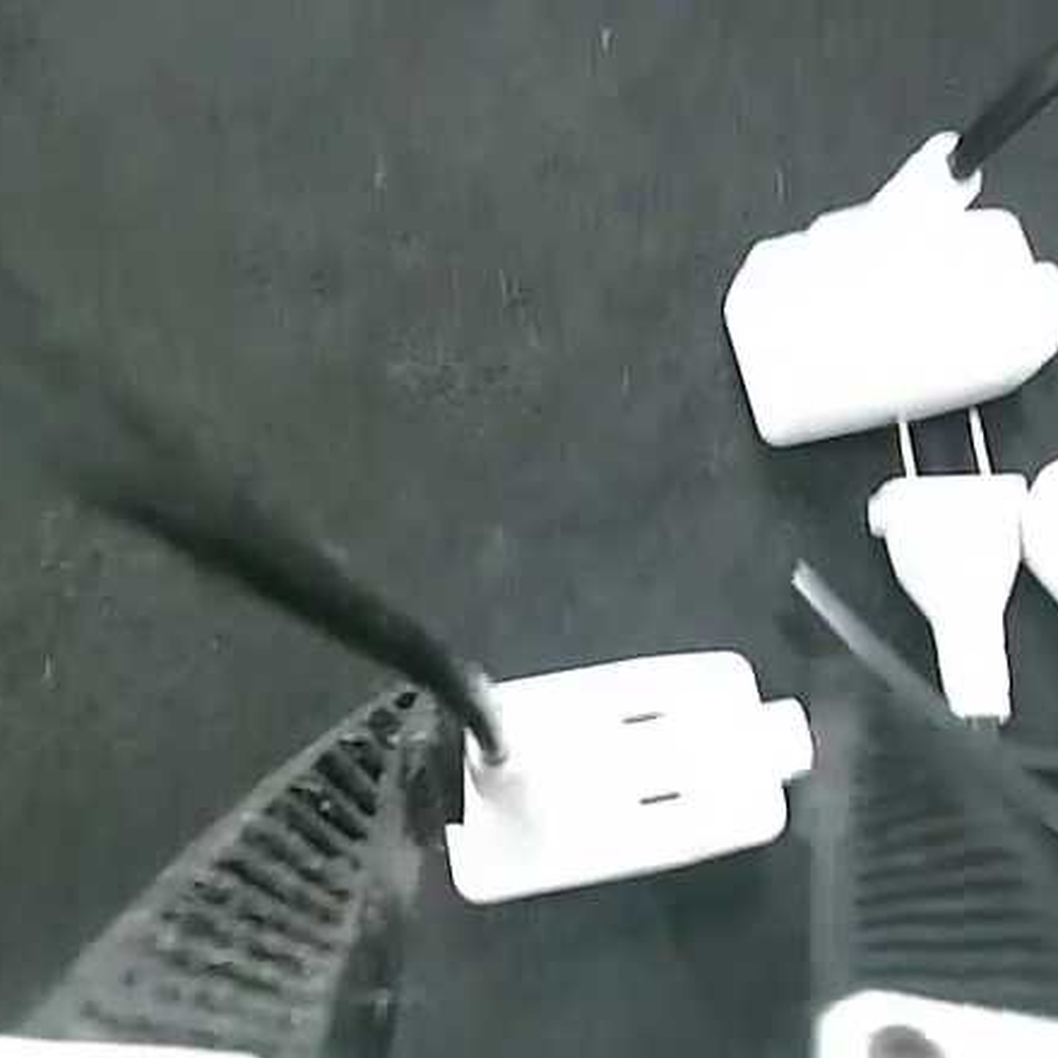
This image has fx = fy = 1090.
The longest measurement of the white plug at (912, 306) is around 5.2 centimeters.
